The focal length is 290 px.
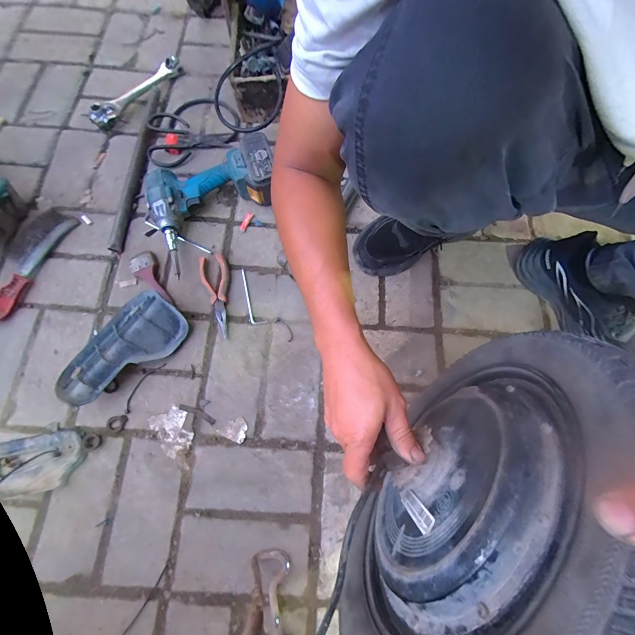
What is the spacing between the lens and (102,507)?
1.422 feet

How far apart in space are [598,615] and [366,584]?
0.226m

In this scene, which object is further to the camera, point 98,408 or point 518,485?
point 98,408

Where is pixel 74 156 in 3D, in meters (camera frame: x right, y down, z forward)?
(-0.492, -0.326, 0.594)

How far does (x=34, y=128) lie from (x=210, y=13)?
1.547ft

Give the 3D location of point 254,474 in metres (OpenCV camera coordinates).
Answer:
(-0.096, 0.242, 0.450)

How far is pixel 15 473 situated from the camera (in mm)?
430

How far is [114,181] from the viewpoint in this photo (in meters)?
0.591

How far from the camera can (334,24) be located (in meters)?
0.192

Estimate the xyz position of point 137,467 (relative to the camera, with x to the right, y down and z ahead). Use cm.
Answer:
(-27.7, 23.1, 45.1)

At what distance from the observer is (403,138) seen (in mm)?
166

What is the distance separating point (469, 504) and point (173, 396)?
43.7 centimetres

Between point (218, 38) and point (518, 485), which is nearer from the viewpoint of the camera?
point (518, 485)

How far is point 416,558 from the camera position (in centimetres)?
23.7

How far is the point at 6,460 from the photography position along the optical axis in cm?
43.6

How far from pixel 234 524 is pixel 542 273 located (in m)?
0.650

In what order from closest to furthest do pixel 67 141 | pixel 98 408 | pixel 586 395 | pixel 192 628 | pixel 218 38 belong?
pixel 586 395
pixel 192 628
pixel 98 408
pixel 67 141
pixel 218 38

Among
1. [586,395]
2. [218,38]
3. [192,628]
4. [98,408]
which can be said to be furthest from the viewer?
[218,38]

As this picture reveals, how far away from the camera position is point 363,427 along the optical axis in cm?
25.4

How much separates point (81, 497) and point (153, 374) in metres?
0.196

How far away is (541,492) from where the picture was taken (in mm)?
197

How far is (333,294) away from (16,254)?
59.0 centimetres

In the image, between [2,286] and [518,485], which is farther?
[2,286]
